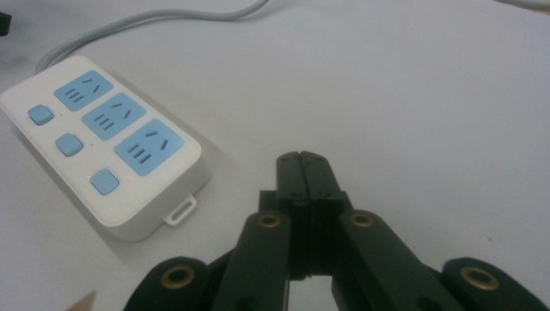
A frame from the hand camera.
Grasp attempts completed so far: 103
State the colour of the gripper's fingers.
The gripper's fingers are black.

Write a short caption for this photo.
Power strip beside a black gripper

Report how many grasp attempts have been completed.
103 grasp attempts

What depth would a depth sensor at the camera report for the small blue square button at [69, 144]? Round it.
0.18 meters

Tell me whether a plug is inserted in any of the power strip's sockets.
No, none are plugged in.

